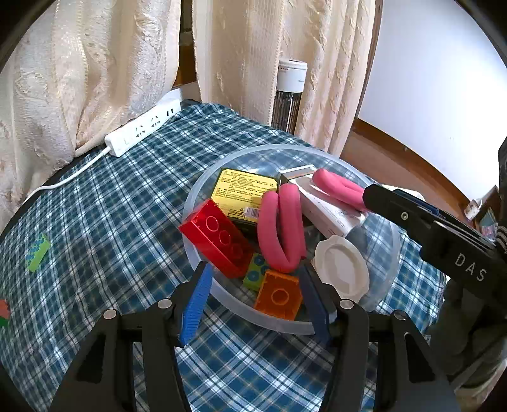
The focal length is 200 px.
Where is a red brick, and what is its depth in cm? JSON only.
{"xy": [219, 238], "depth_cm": 15.0}
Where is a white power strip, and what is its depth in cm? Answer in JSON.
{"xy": [143, 127], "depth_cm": 30.7}
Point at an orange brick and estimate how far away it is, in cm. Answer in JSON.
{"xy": [279, 295], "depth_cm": 13.3}
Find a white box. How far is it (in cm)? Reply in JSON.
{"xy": [330, 212], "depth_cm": 18.5}
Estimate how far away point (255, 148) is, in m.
0.243
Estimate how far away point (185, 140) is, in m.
0.314
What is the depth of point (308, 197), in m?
0.195
